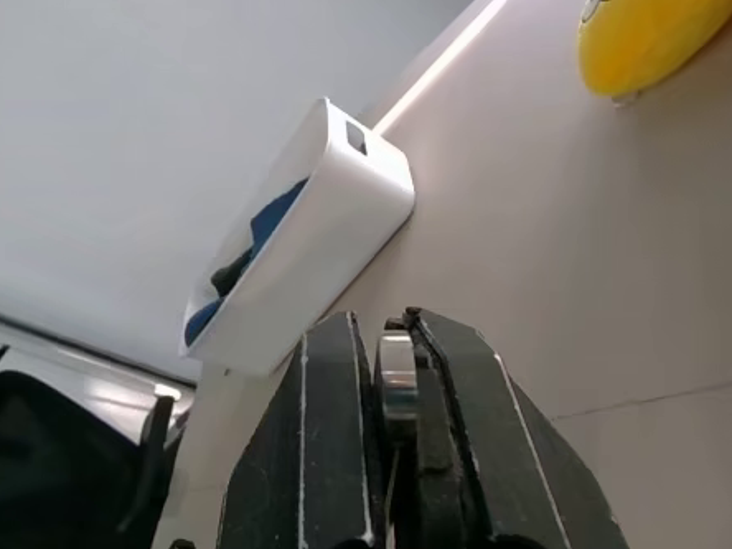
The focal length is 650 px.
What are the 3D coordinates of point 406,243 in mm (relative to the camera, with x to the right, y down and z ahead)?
(30, -23, 498)

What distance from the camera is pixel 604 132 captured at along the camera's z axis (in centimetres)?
35.4

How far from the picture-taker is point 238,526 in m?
0.060

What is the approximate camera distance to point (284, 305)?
21.65 inches

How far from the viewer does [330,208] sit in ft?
1.591

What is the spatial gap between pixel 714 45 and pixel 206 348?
439 mm

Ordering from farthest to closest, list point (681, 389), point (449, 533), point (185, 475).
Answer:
point (185, 475) > point (681, 389) > point (449, 533)

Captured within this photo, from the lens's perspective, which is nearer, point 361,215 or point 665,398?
point 665,398

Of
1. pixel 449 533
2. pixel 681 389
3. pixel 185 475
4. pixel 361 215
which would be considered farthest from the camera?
pixel 185 475

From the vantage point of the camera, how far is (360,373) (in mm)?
77

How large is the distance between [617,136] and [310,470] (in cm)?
32.7

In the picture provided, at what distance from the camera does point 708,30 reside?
298mm

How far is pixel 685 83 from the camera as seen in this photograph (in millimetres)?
320

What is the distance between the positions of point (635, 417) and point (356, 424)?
231 millimetres

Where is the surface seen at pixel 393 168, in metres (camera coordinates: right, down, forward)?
(0.020, -0.081, 0.508)

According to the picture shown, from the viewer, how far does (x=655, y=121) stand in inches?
12.89

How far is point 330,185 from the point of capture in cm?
47.3

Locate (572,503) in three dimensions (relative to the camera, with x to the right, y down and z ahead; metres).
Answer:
(0.019, 0.022, 0.062)

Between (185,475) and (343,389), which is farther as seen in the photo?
(185,475)

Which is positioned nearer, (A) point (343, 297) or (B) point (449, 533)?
(B) point (449, 533)

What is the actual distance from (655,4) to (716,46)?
4.2cm

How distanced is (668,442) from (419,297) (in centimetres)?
22.0

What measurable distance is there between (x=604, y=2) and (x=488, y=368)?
0.288 meters
